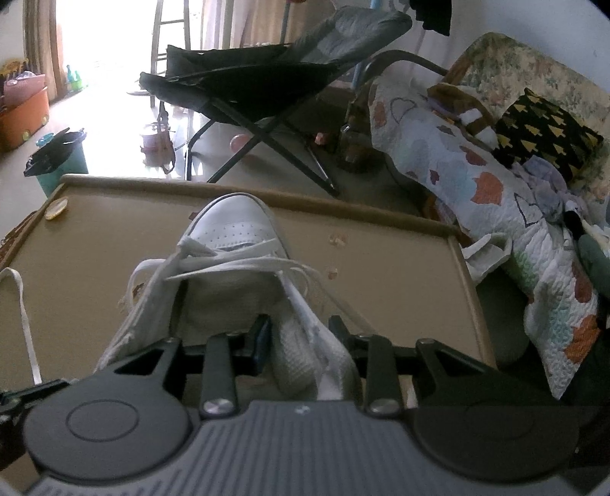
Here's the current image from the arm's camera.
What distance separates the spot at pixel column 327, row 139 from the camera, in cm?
Approximately 130.1 centimetres
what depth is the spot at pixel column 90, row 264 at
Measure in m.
Approximately 0.201 metres
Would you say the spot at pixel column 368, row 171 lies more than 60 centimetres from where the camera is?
Yes
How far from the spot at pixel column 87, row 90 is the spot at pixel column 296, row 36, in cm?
Approximately 212.8 centimetres
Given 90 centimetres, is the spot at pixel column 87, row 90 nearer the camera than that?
No
